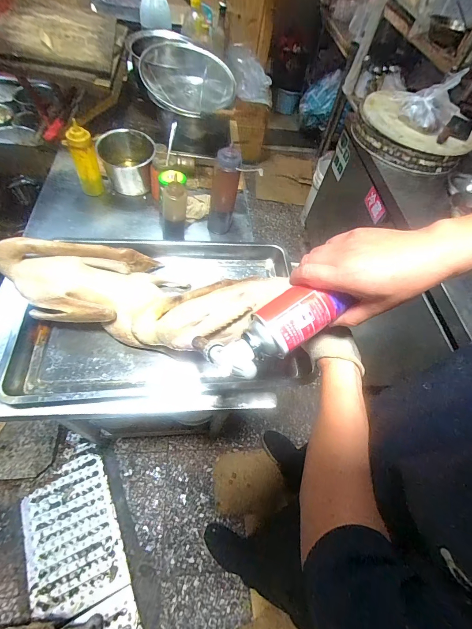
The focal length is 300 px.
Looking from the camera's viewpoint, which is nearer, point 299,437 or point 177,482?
point 177,482

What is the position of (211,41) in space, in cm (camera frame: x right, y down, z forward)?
(-10.3, -114.5, 125.3)

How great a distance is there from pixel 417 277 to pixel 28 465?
149.3 centimetres

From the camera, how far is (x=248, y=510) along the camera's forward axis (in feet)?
3.765

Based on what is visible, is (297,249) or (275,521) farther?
(297,249)

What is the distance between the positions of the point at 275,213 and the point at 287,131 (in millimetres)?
683

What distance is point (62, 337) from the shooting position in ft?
2.074

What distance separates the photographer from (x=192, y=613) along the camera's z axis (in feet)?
3.230

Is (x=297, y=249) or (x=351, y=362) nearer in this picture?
(x=351, y=362)

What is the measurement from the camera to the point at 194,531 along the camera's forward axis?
1105 mm

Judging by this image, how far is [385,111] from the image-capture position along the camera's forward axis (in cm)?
118.2

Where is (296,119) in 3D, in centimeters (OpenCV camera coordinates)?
(45.3, -146.8, 224.6)

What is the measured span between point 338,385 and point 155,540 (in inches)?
43.34

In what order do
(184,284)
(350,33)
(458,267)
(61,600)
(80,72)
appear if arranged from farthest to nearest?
1. (350,33)
2. (61,600)
3. (80,72)
4. (184,284)
5. (458,267)

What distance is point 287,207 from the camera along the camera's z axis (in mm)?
2152

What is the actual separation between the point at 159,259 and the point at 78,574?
3.655 ft

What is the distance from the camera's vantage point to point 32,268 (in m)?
0.575

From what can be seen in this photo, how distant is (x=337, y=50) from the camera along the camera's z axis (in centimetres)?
209.4

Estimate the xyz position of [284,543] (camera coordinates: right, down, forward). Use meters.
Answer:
(0.175, 0.831, 1.083)

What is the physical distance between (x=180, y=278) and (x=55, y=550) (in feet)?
3.546

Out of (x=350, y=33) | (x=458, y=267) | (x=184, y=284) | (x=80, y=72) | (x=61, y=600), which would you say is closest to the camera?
(x=458, y=267)

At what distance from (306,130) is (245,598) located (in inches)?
110.09

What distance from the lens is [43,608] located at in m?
0.971
